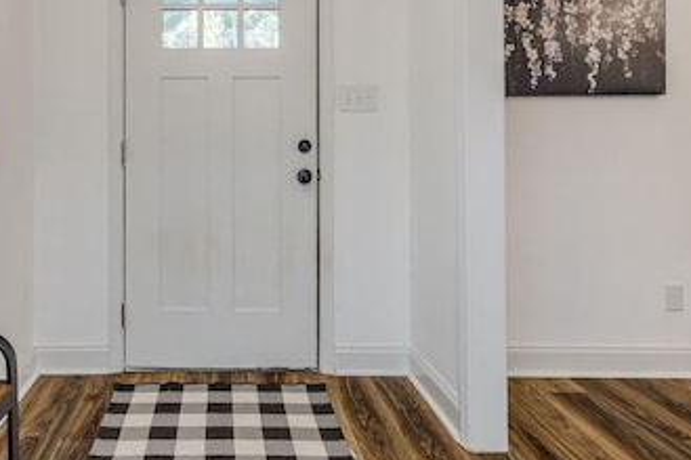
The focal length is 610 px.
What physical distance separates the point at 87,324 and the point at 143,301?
293 millimetres

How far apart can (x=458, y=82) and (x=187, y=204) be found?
4.40ft

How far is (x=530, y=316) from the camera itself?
3175 mm

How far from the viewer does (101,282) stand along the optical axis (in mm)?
2839

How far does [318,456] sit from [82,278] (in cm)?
137

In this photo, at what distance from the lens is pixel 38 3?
257cm

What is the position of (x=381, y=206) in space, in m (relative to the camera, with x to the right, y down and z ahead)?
(0.15, -0.12, 3.01)

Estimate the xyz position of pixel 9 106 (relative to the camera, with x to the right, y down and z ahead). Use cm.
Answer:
(-141, -51, 233)

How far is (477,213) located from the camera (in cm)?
235

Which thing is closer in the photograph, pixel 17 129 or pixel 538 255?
pixel 17 129

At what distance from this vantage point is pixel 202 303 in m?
2.94

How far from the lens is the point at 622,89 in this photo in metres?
3.07

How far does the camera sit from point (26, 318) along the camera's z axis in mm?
2661

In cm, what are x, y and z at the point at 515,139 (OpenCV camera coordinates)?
(76, -44, 305)

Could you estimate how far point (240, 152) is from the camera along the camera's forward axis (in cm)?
285

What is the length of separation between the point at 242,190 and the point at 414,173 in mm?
799

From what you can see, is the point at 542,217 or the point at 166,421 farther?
the point at 542,217

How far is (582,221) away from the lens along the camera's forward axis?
3166 mm

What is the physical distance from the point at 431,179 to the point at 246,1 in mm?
1180

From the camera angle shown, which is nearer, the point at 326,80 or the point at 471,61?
the point at 471,61

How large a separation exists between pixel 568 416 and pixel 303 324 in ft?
3.67
